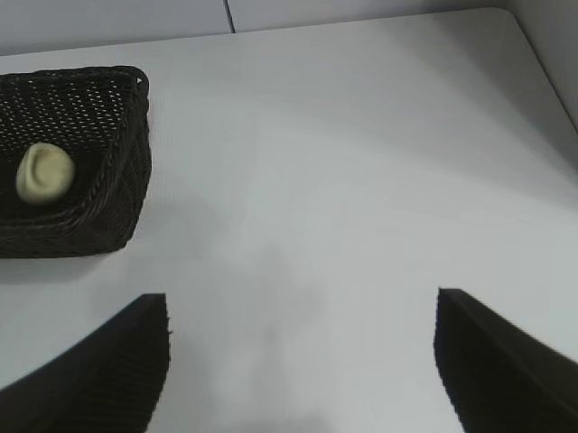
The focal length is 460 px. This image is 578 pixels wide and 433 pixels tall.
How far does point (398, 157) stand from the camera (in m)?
0.480

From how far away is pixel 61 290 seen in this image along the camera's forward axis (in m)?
0.408

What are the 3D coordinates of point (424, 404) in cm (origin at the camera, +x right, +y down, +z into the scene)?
(9.1, 13.6, 32.0)

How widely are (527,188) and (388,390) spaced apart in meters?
0.239

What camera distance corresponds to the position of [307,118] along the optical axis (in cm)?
53.6

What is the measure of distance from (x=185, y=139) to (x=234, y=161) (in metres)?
0.071

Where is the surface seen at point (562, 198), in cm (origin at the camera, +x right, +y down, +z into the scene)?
(24.6, -0.8, 42.7)

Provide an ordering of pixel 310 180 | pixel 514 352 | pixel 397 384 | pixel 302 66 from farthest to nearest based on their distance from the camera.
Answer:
pixel 302 66 → pixel 310 180 → pixel 397 384 → pixel 514 352

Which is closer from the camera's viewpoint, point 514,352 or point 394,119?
point 514,352

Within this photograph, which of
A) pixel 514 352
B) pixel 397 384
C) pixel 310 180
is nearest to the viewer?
pixel 514 352

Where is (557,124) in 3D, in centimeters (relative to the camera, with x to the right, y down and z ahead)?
(28.0, -8.6, 49.3)

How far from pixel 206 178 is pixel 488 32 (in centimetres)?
43.0

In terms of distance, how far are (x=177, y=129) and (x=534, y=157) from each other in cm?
38.3

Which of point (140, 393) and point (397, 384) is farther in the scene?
point (397, 384)

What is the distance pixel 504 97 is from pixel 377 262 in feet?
0.898

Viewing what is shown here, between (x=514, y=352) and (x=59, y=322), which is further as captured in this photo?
(x=59, y=322)

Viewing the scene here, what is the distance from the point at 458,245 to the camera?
0.401 meters

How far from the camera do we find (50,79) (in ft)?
1.479

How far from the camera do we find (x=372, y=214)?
433mm

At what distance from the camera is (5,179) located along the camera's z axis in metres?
0.499

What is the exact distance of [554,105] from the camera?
0.514 metres

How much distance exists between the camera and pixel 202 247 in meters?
0.424

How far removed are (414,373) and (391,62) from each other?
1.333 ft
